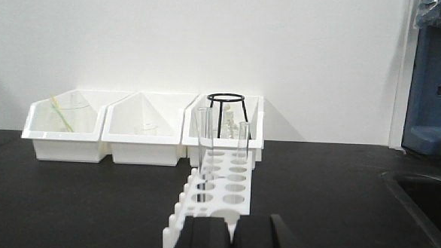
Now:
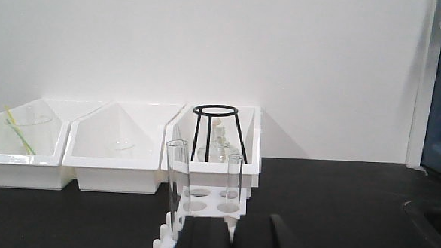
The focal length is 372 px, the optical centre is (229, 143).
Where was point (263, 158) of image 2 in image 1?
[265, 140]
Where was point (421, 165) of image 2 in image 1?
[402, 146]
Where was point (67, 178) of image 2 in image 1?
[102, 153]
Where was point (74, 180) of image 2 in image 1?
[109, 155]
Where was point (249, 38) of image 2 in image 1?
[254, 37]
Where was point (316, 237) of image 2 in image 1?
[307, 195]
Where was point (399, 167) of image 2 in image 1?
[383, 148]
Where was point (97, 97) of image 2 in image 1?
[123, 88]
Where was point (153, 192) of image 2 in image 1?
[174, 164]
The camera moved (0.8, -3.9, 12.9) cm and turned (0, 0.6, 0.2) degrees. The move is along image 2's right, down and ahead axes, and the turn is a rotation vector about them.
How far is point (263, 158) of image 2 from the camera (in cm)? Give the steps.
Match in image 1: (265, 140)
Lens distortion: small
Without the rotation = (265, 140) rotated by (0, -0.6, -0.2) degrees = (261, 140)
Disparity in y = 140 - 158 = -18 px
Pixels from centre = 140 - 143 = -3 px
Depth = (focal length × move down - pixels from centre × move ahead) / disparity = (372 × (-3.9) - (-3) × 12.9) / (-18) = (-1450.8 - (-38.7)) / (-18) = -1412.1 / (-18) = 78.4 cm
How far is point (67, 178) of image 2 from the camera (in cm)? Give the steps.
Match in image 1: (102, 153)
Lens distortion: small
Without the rotation = (102, 153) rotated by (0, -0.6, -0.2) degrees = (98, 153)
Disparity in x = 98 - 67 = 31 px
Pixels from centre = 98 - 229 = -131 px
Depth = (focal length × move right - pixels from centre × move ahead) / disparity = (372 × 0.8 - (-131) × 12.9) / 31 = (297.6 - (-1689.9)) / 31 = 1987.5 / 31 = 64.1 cm
